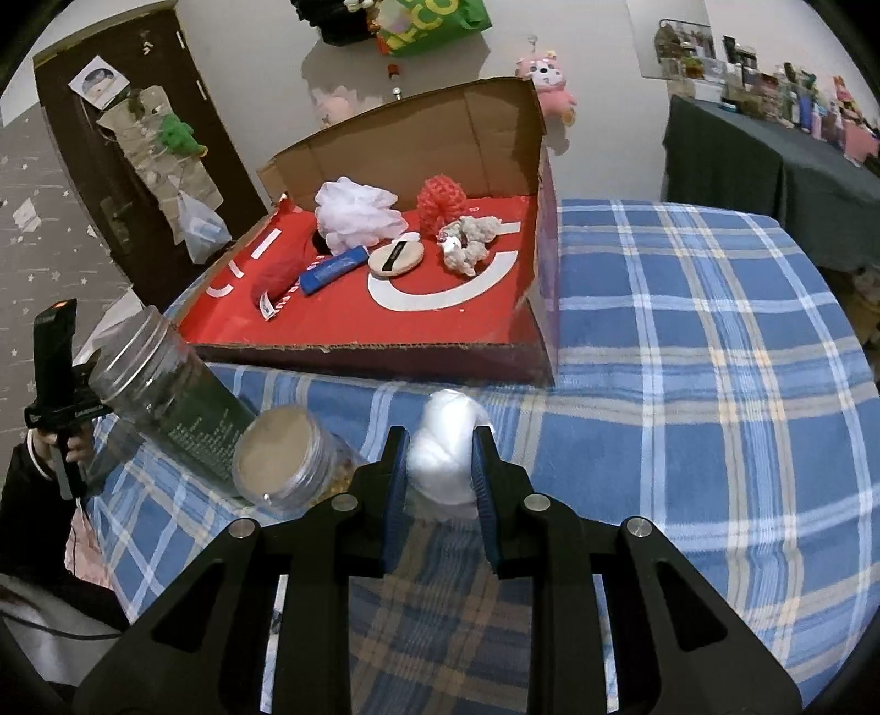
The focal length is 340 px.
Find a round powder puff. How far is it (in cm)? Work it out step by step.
Position in the image: (411, 257)
Edge pixels: (369, 267), (423, 250)
Apparent size = √((423 - 369)² + (267 - 250)²) = 57 px
Real size ≈ 5.2 cm
Distance = focal length × real size / apparent size = 340 × 5.2 / 57 = 31.0 cm
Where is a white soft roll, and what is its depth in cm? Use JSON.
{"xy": [438, 460], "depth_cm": 11.0}
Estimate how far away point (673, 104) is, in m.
0.65
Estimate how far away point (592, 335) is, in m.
0.19
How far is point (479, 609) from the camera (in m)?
0.11
